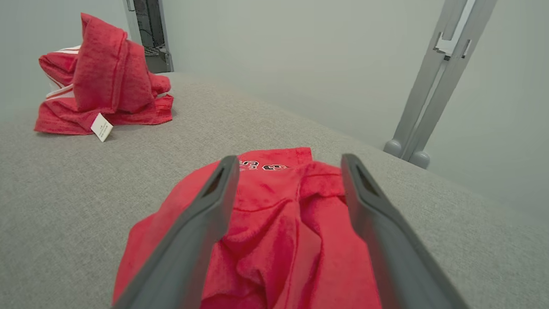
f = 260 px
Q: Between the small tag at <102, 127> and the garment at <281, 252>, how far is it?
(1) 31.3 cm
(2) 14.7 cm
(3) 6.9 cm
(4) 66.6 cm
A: 1
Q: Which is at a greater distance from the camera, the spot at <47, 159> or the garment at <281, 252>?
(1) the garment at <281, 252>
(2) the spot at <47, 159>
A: 2
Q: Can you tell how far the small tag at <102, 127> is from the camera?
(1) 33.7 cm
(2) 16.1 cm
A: 1
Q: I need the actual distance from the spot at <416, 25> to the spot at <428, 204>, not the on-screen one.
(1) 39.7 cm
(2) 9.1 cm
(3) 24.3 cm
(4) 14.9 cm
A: 1
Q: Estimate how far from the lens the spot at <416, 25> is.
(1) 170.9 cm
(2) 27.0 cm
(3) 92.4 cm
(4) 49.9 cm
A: 4
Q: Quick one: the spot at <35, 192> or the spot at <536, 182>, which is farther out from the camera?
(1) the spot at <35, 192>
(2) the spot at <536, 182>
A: 2
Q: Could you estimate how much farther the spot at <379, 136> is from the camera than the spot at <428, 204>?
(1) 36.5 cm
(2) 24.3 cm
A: 1
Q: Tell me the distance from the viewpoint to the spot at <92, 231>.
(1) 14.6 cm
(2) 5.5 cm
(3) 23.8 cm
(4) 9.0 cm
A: 3
